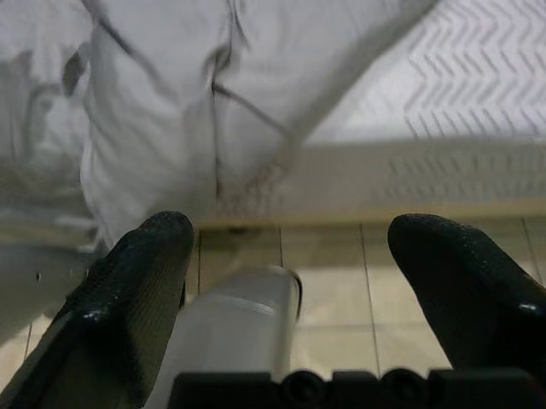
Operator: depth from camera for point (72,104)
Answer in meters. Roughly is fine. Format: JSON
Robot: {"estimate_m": 0.35}
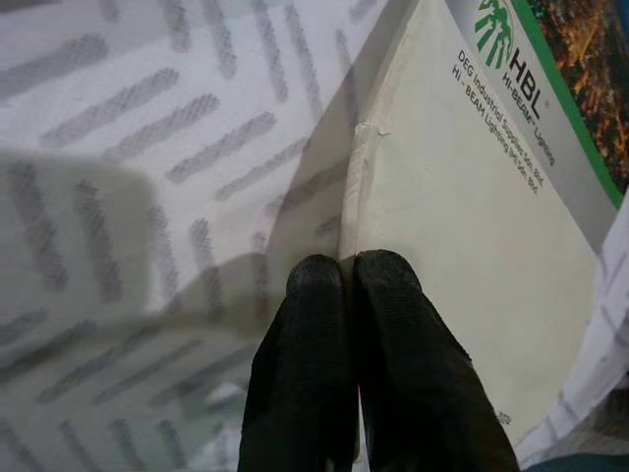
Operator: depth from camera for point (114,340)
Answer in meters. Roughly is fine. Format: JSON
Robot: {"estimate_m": 0.10}
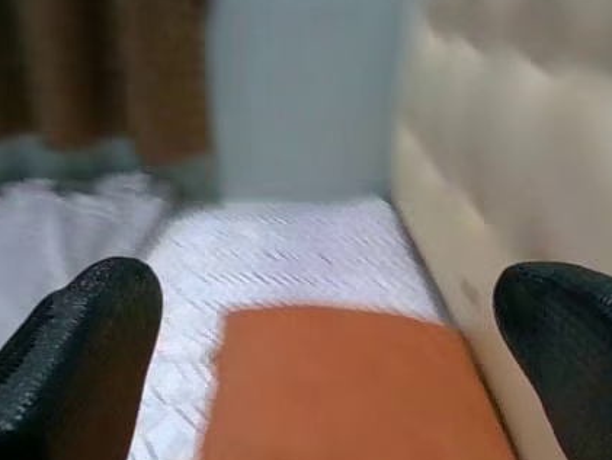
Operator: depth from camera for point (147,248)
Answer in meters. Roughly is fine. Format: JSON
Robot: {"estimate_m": 0.85}
